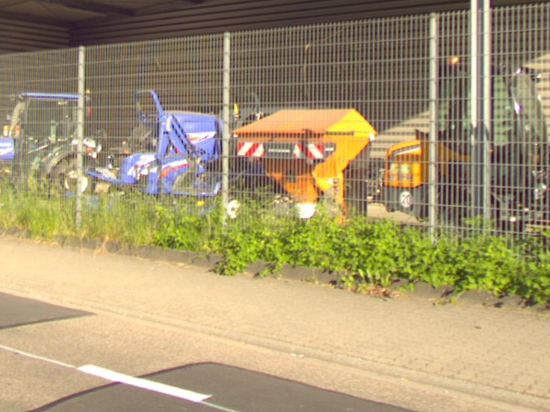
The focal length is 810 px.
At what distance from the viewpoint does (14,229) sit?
10.9m

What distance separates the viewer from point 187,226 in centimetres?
966

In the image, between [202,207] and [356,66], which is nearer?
[202,207]

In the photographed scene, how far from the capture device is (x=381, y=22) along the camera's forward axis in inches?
717

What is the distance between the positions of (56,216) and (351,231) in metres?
4.19

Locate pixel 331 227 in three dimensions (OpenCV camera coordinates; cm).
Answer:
(56, 21, 870)

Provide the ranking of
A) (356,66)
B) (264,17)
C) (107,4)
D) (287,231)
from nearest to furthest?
(287,231) < (356,66) < (264,17) < (107,4)

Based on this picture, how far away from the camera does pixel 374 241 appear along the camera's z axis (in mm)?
8257

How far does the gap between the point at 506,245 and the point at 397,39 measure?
11098mm

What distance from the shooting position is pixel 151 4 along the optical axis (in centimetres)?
2170

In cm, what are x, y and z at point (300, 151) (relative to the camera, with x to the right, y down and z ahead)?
(32, -70, 1085)

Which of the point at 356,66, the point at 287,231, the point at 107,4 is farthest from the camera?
the point at 107,4

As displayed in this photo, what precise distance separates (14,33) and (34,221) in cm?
1301

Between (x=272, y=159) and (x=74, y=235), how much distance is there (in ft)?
9.58

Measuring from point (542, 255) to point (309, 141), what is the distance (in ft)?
11.6

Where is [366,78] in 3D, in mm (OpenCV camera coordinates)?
(2012, -2778, 18446)

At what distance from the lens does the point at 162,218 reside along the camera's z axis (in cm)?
1015

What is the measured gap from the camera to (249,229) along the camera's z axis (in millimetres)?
9178

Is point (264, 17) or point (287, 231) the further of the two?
point (264, 17)

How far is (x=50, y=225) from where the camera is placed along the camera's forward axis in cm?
1050

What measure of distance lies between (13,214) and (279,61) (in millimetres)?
9632

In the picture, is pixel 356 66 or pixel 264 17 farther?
pixel 264 17

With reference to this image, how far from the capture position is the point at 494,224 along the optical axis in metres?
8.57
